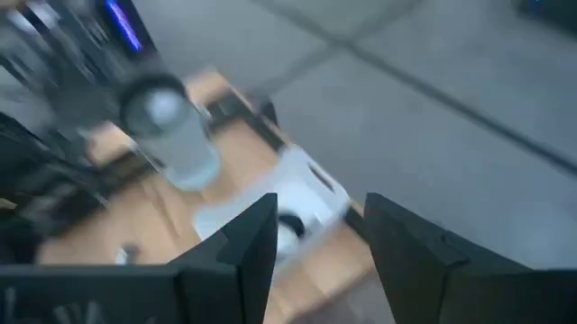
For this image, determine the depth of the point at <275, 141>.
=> The camera is 0.57 m from the point at <275, 141>.
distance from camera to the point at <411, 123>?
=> About 1.58 m from the camera.
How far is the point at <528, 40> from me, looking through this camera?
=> About 1.87 m.
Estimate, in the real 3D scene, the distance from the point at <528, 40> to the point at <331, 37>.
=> It comes to 1.27 m.
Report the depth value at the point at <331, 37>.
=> 2.15 m or so.
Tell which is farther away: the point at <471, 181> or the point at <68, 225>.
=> My answer is the point at <471, 181>.
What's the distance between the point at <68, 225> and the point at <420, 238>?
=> 0.61 m or so.
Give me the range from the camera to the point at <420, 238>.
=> 0.07 m from the camera.
